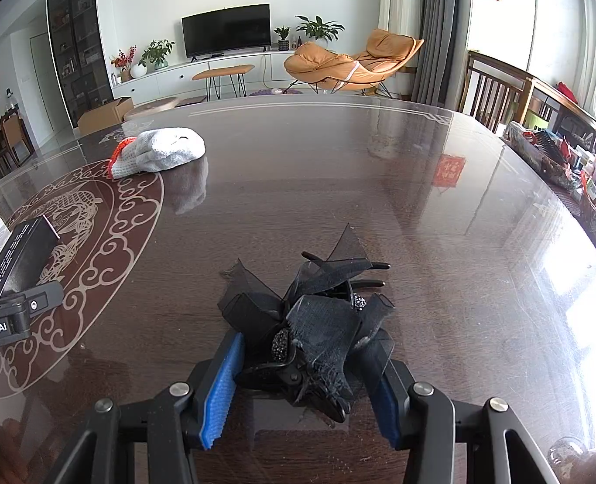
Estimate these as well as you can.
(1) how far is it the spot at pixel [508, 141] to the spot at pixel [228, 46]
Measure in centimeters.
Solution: 259.0 cm.
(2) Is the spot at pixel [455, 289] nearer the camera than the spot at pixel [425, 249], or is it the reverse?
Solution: The spot at pixel [455, 289].
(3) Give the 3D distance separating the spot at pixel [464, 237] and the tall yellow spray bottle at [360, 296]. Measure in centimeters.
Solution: The camera can't see the tall yellow spray bottle from here.
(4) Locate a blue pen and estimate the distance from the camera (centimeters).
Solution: I can't tell, because I don't see any blue pen.
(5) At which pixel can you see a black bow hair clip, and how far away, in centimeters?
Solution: [316, 319], 10.1 cm
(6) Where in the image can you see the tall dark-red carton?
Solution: I can't tell, because I don't see any tall dark-red carton.
